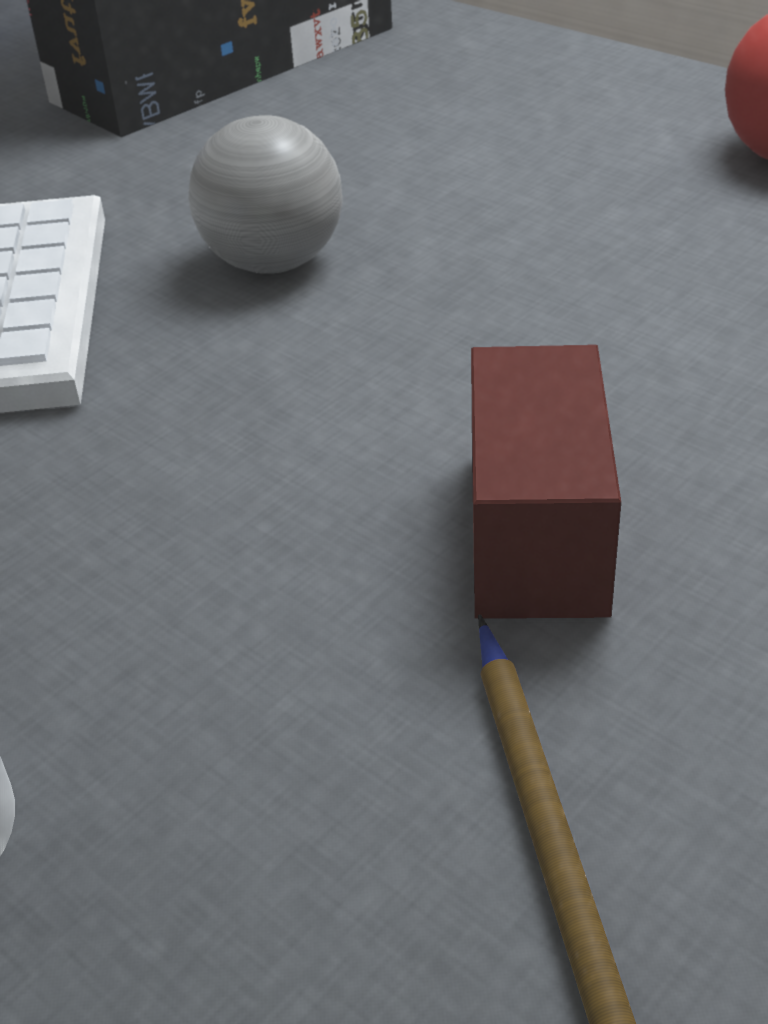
depth at the spot at (23,146) (m): 0.595
the block at (542,483) depth estimate (m): 0.328
front-most of the ball at (265,194), the spot at (151,26): ball at (265,194)
front-most of the spot at (109,52), the spot at (680,413): spot at (680,413)
